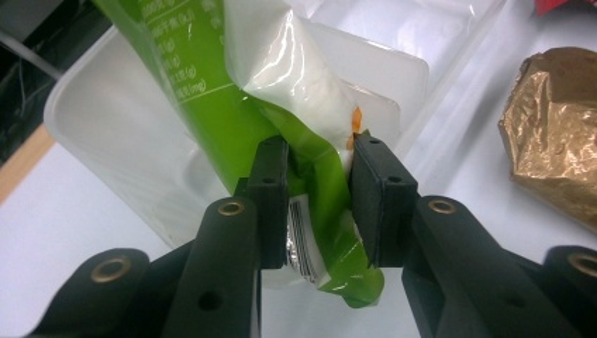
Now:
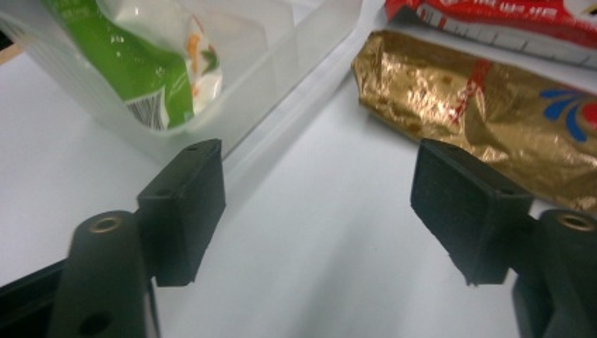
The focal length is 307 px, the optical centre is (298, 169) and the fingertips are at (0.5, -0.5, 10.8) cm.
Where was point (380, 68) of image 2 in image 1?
[545, 129]
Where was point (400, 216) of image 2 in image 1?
out of view
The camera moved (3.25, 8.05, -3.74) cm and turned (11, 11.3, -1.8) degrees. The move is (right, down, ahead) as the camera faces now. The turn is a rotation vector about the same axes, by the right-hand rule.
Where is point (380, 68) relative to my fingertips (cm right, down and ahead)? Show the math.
Same point in image 1: (545, 129)
Lens distortion: small
Corrected for the turn = (545, 129) rotated by (-11, -11.3, 1.8) degrees = (457, 196)
Disparity in y = 196 - 68 = 128 px
Pixels from centre = 196 - 169 = 27 px
Depth = (focal length * move down - pixels from centre * move ahead) / disparity = (307 * 8.05 - 27 * (-3.74)) / 128 = (2471.35 - (-100.98)) / 128 = 2572.33 / 128 = 20.1 cm
Right of the camera = (x - centre x) * depth / focal length = (380 - 298) * 20.1 / 307 = 5.4 cm
Down from the camera = (y - centre y) * depth / focal length = (68 - 169) * 20.1 / 307 = -6.6 cm
From the fingertips = (right, down, depth) - fingertips = (5.4, -6.6, 20.1) - (0.5, -0.5, 10.8) = (4.9, -6.1, 9.3) cm
Between the fingers? no
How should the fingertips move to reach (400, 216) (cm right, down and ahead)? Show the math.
Same point in image 1: out of view, so can't triangulate
Estimated depth: about 17.2 cm
Right of the camera = (x - centre x) * depth / focal length = (400 - 298) * 17.2 / 307 = 5.7 cm
Down from the camera = (y - centre y) * depth / focal length = (216 - 169) * 17.2 / 307 = 2.6 cm
From the fingertips = (right, down, depth) - fingertips = (5.7, 2.6, 17.2) - (0.5, -0.5, 10.8) = (5.2, 3.1, 6.4) cm
Between the fingers? no
